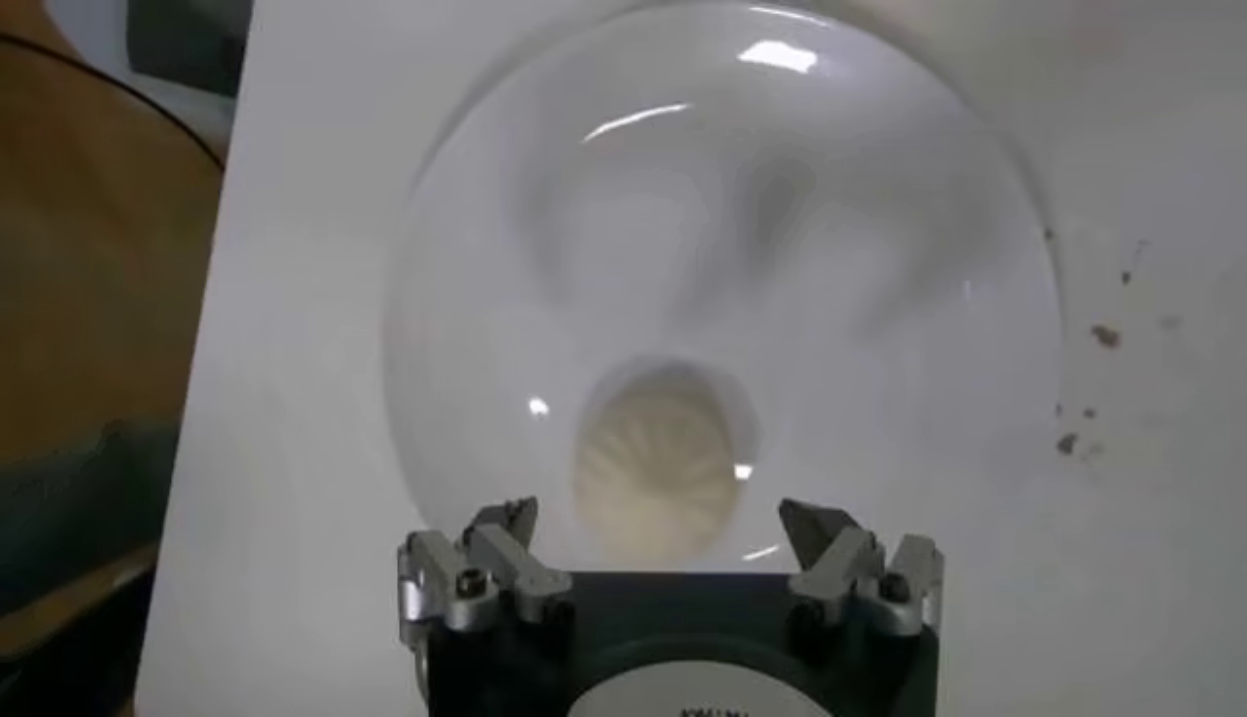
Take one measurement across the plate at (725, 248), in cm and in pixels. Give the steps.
Actual span ≈ 30.5 cm
Edge pixels: (388, 287), (1053, 287)
Span in the image = 1053 - 388 = 665 px
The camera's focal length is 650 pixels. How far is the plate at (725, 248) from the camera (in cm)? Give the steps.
Depth = focal length · actual span / span in the image = 650 · 30.5 / 665 = 29.8 cm
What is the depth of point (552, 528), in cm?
33.1
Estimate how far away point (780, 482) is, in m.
0.326
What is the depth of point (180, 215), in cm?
103.9
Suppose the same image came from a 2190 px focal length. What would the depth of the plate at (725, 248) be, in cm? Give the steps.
Depth = focal length · actual span / span in the image = 2190 · 30.5 / 665 = 100.4 cm
